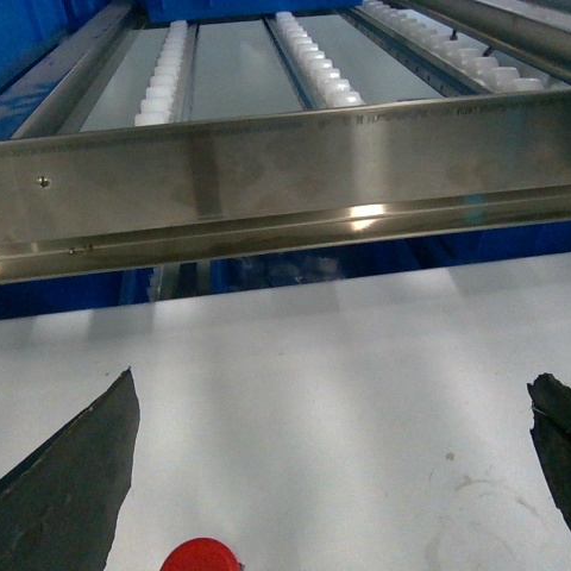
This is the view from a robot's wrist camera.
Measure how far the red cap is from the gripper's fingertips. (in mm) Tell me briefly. Close to 159 mm.
